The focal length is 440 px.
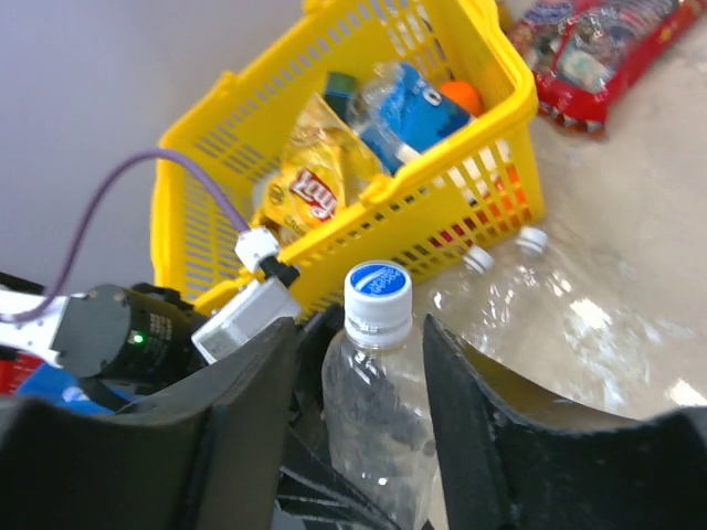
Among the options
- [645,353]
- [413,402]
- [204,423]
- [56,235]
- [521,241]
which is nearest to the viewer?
[204,423]

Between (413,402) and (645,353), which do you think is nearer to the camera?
(413,402)

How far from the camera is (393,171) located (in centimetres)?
47.8

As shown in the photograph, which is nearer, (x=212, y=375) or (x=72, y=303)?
(x=212, y=375)

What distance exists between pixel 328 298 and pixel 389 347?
0.351m

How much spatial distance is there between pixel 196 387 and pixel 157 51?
0.634m

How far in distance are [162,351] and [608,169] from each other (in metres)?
0.502

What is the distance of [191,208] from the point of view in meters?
0.598

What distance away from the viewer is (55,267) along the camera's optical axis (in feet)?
2.334

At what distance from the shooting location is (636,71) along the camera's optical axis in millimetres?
495

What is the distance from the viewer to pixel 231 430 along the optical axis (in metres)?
0.075

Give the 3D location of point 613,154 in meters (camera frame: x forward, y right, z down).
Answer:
(0.504, 0.295, -0.138)

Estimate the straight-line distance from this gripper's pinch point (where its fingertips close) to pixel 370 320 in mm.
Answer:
42

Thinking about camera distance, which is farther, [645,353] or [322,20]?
[322,20]

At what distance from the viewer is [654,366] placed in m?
0.417

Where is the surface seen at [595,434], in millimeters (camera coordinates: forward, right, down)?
(44, 24, 17)

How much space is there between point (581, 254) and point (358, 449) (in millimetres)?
373

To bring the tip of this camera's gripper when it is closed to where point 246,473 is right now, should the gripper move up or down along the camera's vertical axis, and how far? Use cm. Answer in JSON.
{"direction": "down", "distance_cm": 2.2}

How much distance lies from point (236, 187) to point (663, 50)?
59.8 centimetres

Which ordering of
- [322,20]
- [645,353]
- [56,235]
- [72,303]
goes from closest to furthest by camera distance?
[72,303], [645,353], [322,20], [56,235]

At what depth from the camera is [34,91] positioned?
0.545 meters

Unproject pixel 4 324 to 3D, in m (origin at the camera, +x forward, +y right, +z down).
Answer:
(0.357, -0.297, 0.044)

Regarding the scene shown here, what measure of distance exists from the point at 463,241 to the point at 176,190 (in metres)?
0.388

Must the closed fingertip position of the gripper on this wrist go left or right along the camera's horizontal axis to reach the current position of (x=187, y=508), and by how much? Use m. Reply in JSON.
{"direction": "left", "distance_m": 0.024}

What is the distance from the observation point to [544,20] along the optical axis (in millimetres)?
548

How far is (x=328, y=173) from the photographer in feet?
1.518

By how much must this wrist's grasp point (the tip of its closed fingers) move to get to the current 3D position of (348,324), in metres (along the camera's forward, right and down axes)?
(0.053, -0.005, 0.006)
